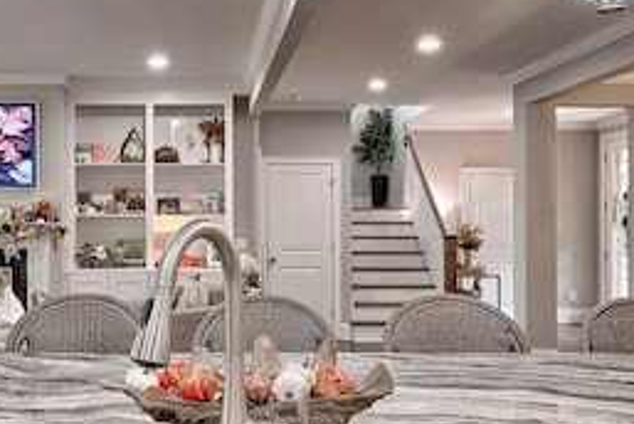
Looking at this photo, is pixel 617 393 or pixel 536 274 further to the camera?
pixel 536 274

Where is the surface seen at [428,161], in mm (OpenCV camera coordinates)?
(1402, -647, 11652)

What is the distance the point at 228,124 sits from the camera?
26.2 feet

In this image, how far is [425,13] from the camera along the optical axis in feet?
16.9

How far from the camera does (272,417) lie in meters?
1.25

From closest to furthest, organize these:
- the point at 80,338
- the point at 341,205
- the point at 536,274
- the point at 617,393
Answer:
the point at 617,393
the point at 80,338
the point at 536,274
the point at 341,205

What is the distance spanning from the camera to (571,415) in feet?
5.56

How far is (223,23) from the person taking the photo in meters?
5.67

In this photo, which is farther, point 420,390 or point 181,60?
point 181,60

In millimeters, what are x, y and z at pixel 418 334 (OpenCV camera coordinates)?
(308, 376, 2810)

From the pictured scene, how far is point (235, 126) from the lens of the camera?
8.47 m

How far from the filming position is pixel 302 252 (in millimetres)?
8983

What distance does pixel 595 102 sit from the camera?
7.64 m

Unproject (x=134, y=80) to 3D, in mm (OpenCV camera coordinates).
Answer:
(-1595, -1150, 7791)

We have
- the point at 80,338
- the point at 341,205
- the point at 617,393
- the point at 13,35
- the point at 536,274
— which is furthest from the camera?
the point at 341,205

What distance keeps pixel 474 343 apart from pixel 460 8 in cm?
278

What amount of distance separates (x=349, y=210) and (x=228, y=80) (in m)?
2.10

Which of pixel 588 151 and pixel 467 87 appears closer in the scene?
pixel 467 87

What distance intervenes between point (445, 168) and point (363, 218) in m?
1.24

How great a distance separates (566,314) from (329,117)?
436 cm

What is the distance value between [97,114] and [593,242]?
6579mm

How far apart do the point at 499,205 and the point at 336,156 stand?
3.40 metres

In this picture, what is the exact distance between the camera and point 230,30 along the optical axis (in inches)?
231
